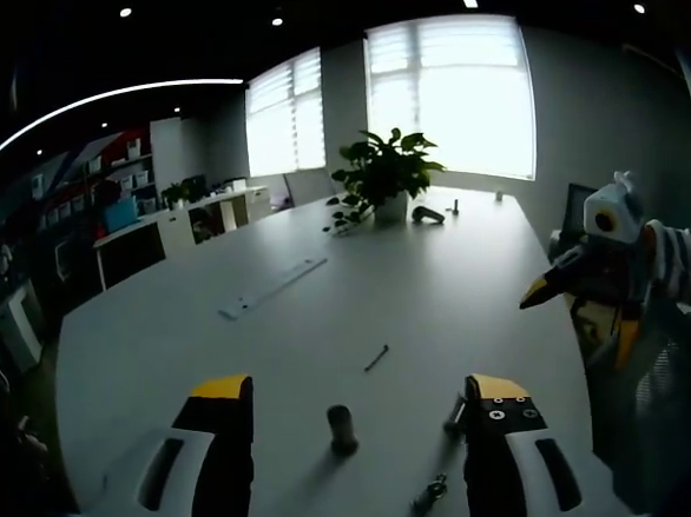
What's the distance to point (244, 146) from the camera position?
=> About 3.816 meters
Which is the more distant of point (494, 133) and point (412, 311)?
=> Point (494, 133)
Point (244, 146) from point (412, 311), distance?
=> About 4.404 meters
Work out how far point (421, 218) is from the camera's viewpoint.
=> About 0.924 meters
Tell me the distance from the camera to point (480, 306).
=> About 0.389 meters
